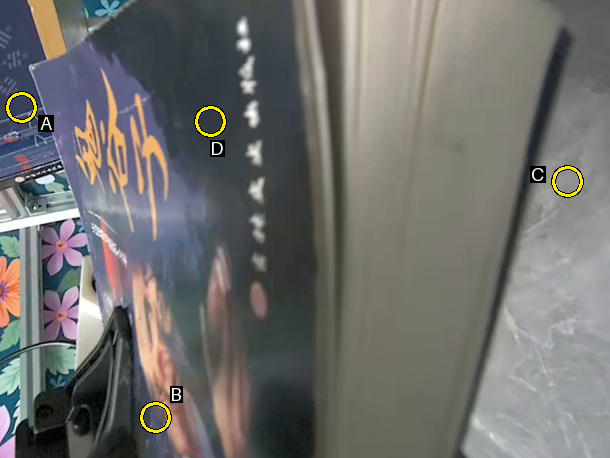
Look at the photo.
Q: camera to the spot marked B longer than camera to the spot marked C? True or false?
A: false
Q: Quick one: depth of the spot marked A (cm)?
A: 26.6 centimeters
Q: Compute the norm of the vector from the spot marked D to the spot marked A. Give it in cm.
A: 25.9 centimeters
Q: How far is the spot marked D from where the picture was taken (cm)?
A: 6.8 centimeters
